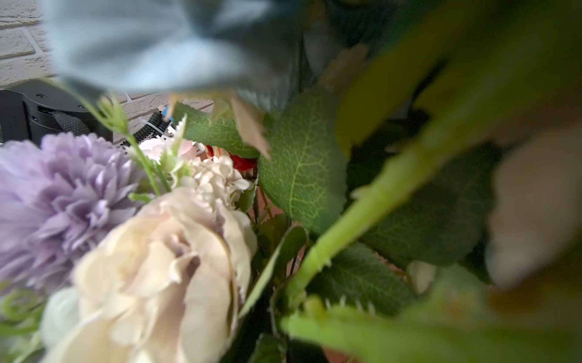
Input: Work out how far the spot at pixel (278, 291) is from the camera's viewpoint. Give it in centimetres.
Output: 8.0 cm
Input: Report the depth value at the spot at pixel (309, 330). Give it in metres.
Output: 0.066 m
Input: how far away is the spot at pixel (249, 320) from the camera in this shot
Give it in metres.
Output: 0.073 m
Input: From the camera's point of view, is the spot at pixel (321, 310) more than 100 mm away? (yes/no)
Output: no
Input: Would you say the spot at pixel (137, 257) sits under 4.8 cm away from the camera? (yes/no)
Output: no
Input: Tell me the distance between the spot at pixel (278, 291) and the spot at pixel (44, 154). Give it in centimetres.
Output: 10.2 cm
